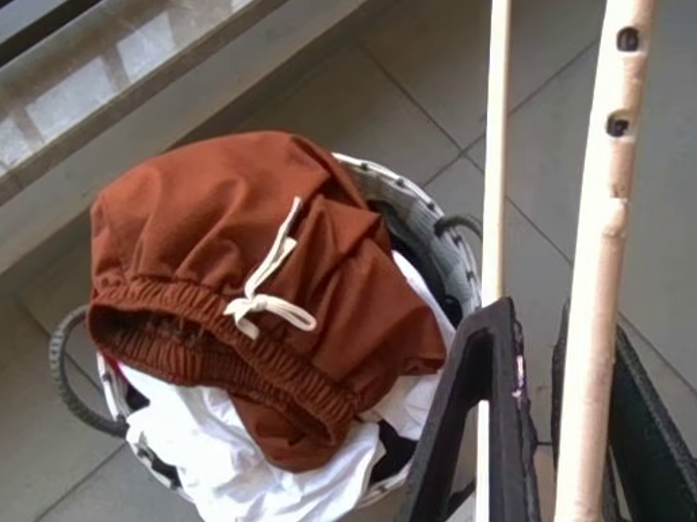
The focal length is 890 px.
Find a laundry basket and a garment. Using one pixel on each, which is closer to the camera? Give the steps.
Laundry basket: pixel (424, 229), depth ≈ 92.7 cm
Garment: pixel (256, 303), depth ≈ 72.9 cm
Depths: 72.9 < 92.7
Answer: garment
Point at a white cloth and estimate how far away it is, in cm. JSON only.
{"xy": [268, 506], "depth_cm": 80.6}
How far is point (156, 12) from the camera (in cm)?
96.3
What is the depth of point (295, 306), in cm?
74.5
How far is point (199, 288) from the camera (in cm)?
72.6
